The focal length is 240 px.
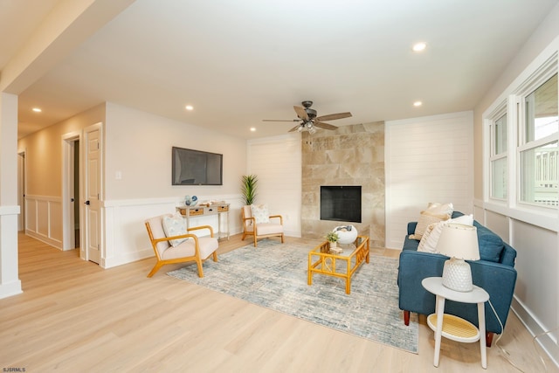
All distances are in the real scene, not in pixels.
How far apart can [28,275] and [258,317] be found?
11.0ft

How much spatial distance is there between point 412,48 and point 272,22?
1351 millimetres

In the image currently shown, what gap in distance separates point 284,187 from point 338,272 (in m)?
2.98

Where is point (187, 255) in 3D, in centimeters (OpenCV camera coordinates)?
(-126, 95, 323)

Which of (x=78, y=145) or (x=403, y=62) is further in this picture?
(x=78, y=145)

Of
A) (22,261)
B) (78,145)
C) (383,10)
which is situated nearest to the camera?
(383,10)

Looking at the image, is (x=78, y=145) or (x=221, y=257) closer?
(x=221, y=257)

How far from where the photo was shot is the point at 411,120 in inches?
178

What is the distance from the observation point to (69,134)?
4.28 metres

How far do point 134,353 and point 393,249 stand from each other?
14.3 feet

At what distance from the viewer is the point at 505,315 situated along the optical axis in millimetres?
1727

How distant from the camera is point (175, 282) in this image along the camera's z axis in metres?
3.03

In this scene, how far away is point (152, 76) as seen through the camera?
2.77 m

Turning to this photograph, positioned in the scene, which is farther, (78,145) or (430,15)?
(78,145)

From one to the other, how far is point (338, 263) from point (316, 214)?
1887 mm

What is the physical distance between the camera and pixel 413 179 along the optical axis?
4.52 m

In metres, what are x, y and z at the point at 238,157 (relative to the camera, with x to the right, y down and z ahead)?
(-1.08, -0.75, 6.15)

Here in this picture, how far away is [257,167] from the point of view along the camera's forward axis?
628 cm

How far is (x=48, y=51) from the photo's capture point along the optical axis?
1865 mm

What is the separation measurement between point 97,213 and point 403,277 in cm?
429

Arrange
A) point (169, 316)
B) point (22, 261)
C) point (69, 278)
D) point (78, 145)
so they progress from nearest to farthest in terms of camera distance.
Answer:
point (169, 316), point (69, 278), point (22, 261), point (78, 145)

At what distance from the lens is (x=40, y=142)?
5.14 metres

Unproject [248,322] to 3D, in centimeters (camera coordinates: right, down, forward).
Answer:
(-29, 125, 216)
